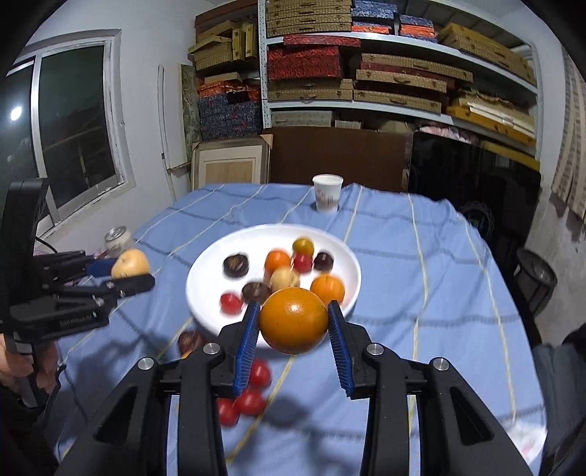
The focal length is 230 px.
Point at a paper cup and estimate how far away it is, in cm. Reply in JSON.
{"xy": [326, 185], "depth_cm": 50.3}
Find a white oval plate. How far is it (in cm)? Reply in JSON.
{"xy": [206, 283], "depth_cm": 32.8}
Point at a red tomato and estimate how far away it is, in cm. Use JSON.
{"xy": [251, 404], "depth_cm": 17.7}
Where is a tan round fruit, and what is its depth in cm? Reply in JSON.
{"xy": [131, 263], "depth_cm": 16.6}
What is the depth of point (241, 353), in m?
0.077
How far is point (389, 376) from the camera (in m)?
0.061
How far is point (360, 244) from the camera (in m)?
0.440
